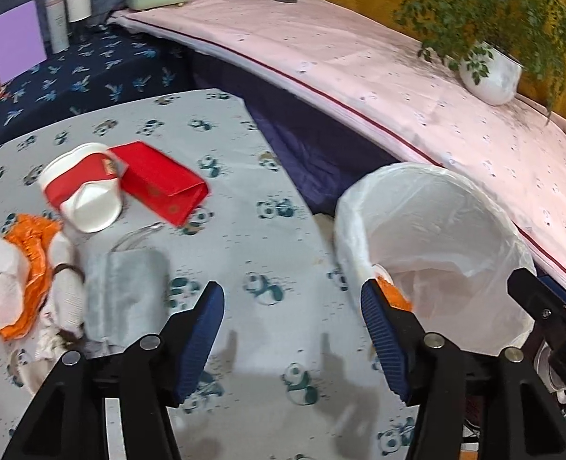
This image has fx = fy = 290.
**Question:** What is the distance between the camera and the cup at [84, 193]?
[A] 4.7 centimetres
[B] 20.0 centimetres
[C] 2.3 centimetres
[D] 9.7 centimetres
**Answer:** [B] 20.0 centimetres

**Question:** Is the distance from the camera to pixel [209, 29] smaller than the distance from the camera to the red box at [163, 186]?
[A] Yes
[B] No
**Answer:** [B] No

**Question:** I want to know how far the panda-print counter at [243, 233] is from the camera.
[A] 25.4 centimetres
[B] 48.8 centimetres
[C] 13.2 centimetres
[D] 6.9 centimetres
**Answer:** [A] 25.4 centimetres

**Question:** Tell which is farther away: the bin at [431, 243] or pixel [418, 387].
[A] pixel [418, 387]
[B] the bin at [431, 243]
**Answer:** [B] the bin at [431, 243]

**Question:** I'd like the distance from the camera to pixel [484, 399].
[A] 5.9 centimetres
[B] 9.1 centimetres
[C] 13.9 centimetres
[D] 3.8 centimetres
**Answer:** [A] 5.9 centimetres

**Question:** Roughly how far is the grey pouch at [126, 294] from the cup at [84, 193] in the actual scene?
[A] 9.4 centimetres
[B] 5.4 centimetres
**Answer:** [A] 9.4 centimetres

